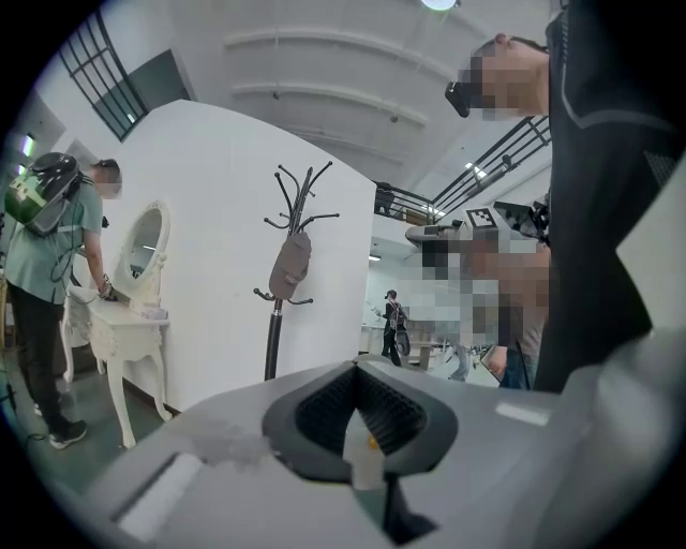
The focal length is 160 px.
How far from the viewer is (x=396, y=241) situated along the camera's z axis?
3.04 metres

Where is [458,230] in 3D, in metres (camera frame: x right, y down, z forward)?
(0.230, -0.096, 0.285)

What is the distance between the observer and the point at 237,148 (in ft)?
3.40

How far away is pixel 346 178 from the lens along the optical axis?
1.15m

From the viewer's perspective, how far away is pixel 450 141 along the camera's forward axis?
291.9 centimetres

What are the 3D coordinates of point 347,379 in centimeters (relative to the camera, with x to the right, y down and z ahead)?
(0.1, 6.7, 9.6)

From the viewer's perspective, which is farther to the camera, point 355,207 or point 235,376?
point 355,207

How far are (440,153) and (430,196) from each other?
1760 mm

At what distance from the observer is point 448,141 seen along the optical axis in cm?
295.9

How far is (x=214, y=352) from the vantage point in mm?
759

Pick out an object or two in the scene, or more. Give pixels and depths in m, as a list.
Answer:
- stand (277, 334): 0.618 m

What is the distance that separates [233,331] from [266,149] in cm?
142.7

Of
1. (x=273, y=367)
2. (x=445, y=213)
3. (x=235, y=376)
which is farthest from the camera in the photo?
(x=445, y=213)

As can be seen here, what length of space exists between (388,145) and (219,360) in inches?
237.55

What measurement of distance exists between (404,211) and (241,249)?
10.999 ft

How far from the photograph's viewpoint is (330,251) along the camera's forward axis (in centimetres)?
99.8

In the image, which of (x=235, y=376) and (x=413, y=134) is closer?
(x=235, y=376)

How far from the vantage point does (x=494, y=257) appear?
0.24m
